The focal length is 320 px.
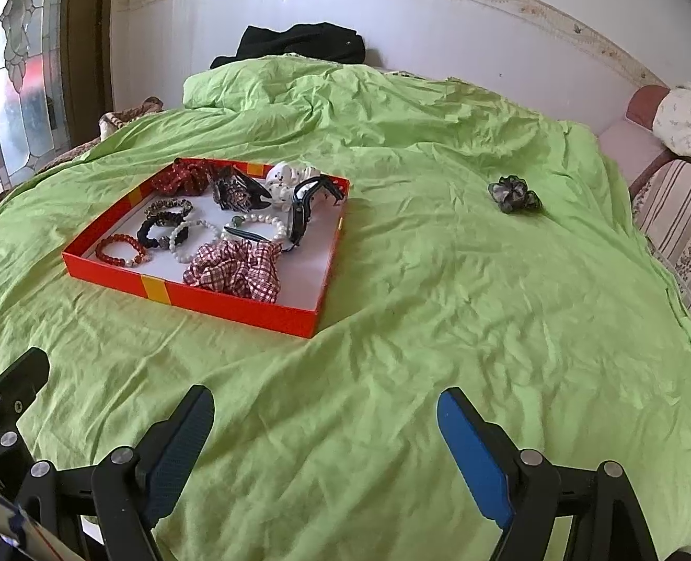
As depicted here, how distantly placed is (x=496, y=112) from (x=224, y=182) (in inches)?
23.70

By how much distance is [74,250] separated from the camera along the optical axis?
24.2cm

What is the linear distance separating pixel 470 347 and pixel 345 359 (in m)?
0.114

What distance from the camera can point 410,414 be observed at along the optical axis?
0.663 ft

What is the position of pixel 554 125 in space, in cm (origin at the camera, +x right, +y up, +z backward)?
(50.5, 38.0, -58.8)

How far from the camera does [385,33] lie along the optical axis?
0.734 m

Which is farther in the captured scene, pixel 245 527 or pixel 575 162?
pixel 575 162

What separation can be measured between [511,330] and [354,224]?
0.219 metres

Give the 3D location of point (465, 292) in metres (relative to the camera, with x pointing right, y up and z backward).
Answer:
(0.129, -0.012, -0.326)

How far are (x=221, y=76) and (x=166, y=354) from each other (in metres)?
0.714

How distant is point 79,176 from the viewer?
37.8 cm

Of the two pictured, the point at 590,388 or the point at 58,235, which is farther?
the point at 58,235

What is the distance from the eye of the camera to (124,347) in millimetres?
198

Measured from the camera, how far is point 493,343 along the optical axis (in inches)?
10.68

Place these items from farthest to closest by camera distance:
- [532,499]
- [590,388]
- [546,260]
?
[546,260] > [590,388] > [532,499]

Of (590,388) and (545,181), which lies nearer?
(590,388)

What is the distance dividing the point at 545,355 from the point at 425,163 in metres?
0.436

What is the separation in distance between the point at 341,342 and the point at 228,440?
11.0cm

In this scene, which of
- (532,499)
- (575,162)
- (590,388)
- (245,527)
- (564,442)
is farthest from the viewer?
(575,162)

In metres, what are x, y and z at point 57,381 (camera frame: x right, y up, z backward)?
(-0.216, -0.072, -0.159)

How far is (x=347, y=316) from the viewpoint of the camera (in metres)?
0.270

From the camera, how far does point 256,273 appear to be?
0.804 ft

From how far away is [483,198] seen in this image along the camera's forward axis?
542 mm
